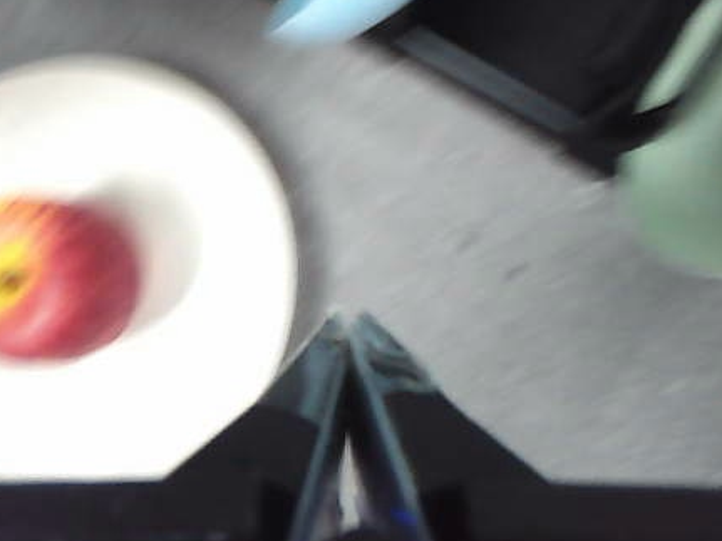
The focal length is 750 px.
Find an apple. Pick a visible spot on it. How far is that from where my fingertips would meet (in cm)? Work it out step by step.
Where the fingertips would meet: pixel (349, 334), depth: about 13.4 cm
Apple: pixel (44, 273), depth: about 28.1 cm
Forward = object depth - fingertip depth = 28.1 - 13.4 = 14.7 cm
Right of the fingertips: about -11.3 cm
Down from the fingertips: about 0.6 cm
Straight-line distance = sqrt(forward^2 + right^2 + down^2) = sqrt(14.7^2 + (-11.3)^2 + 0.6^2) = 18.6 cm
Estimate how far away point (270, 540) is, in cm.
6.3
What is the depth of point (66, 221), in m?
0.29
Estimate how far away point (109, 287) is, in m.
0.29
